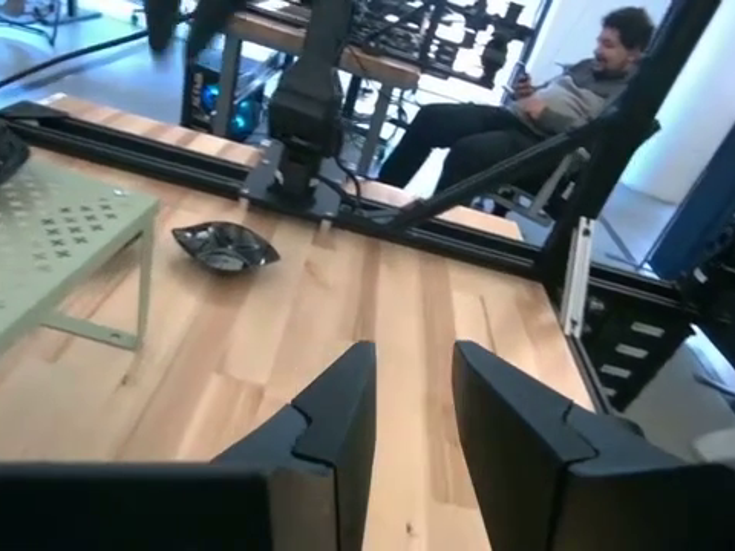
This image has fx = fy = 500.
Depth comparison of the spot at (x=692, y=208) and the spot at (x=616, y=34): the farther is the spot at (x=692, y=208).
Comparing the spot at (x=498, y=48) with the spot at (x=424, y=152), the object at greater depth is the spot at (x=424, y=152).
When the spot at (x=35, y=268) and the spot at (x=509, y=127) are compared by camera distance, the farther is the spot at (x=509, y=127).
The depth of the spot at (x=470, y=141) is 2.15 m.
Between the spot at (x=692, y=208) and the spot at (x=616, y=34), the distance is 1.07 m.
